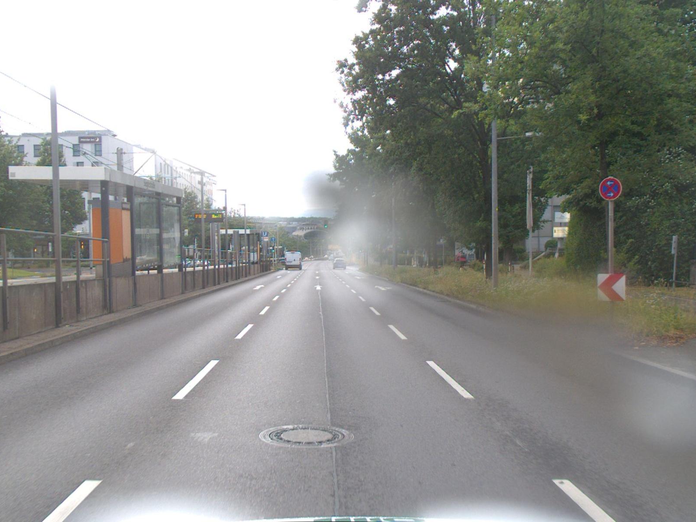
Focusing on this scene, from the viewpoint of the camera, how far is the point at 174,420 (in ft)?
22.2

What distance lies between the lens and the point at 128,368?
9.88m

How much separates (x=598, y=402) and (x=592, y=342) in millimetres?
5424

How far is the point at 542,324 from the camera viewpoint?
15.9m

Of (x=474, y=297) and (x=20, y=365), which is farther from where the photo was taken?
(x=474, y=297)

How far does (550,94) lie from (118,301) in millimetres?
11789

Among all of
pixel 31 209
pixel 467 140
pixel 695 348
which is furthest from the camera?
pixel 31 209

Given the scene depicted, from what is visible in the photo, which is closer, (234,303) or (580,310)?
(580,310)

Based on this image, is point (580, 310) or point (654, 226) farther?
point (654, 226)

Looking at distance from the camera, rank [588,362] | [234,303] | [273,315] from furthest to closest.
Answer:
[234,303], [273,315], [588,362]

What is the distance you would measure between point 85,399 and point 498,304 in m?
14.4

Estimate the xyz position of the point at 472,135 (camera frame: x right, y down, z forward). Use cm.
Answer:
(465, -444, 2629)

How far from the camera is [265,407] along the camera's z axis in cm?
744

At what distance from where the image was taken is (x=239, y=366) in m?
10.2

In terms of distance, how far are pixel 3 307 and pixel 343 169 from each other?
47481 mm

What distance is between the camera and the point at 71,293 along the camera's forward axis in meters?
14.6

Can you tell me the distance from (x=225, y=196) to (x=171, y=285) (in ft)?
51.9

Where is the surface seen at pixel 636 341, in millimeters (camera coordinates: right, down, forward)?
(5194, 1376, 12773)

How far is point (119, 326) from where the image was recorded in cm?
1558

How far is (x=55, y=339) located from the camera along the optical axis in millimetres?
12190

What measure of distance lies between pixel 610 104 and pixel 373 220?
43.5m

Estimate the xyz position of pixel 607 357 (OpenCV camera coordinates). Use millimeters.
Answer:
(4136, 1471, 11320)

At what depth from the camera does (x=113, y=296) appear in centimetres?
1759
